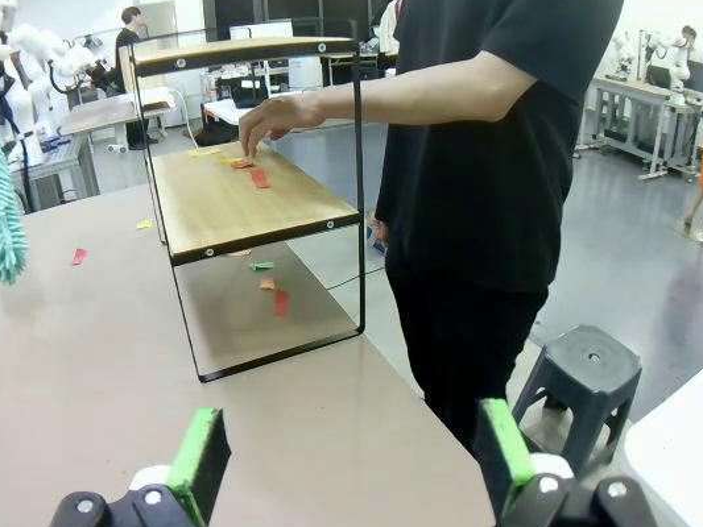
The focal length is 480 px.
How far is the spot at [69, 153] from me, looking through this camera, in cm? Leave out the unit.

204.2

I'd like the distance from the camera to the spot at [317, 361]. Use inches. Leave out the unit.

21.3

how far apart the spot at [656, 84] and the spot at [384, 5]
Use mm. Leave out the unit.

4981

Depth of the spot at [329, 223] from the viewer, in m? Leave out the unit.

0.512

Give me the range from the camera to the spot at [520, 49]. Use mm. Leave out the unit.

463

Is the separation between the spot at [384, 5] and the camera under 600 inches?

yes

